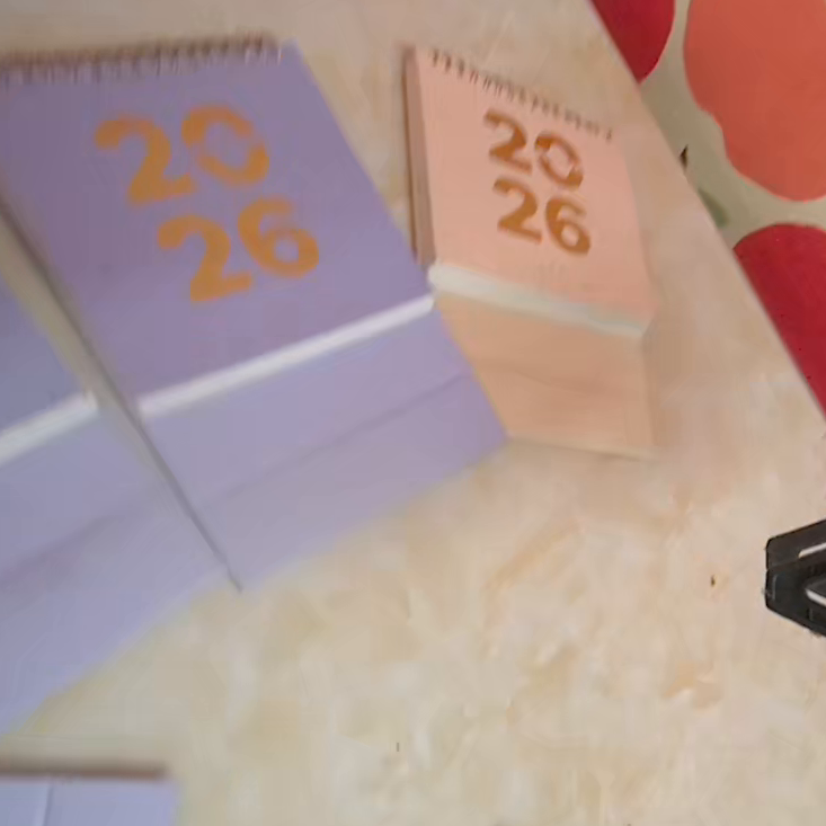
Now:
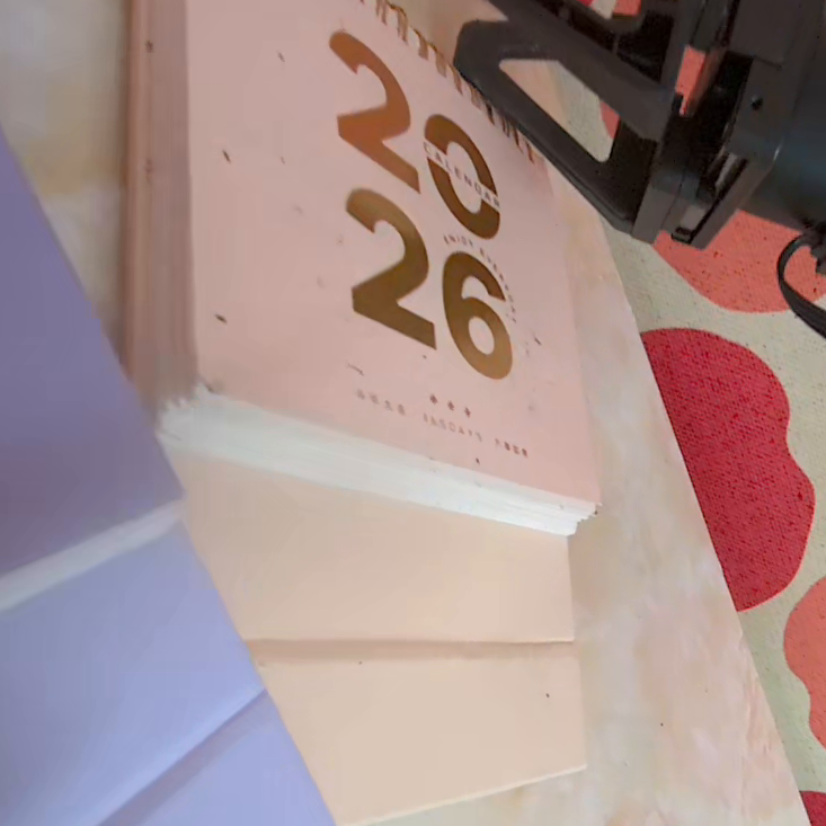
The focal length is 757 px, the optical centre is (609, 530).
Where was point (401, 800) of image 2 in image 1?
[538, 434]
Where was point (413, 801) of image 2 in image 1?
[543, 436]
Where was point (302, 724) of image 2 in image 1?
[490, 391]
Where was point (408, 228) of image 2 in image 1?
[528, 188]
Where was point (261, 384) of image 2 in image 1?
[461, 257]
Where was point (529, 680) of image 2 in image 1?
[615, 406]
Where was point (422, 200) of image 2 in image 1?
[535, 173]
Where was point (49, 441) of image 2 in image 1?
[393, 272]
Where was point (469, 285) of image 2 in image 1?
[564, 210]
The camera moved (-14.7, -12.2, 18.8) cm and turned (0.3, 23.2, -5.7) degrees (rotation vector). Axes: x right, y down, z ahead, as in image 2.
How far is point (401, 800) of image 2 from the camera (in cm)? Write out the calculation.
Match in image 1: (538, 434)
Lens distortion: small, but non-square pixels can throw off triangulation
Depth ≈ 18.5 cm
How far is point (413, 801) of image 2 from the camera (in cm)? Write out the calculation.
Match in image 1: (543, 436)
Lens distortion: small, but non-square pixels can throw off triangulation
Depth ≈ 18.8 cm
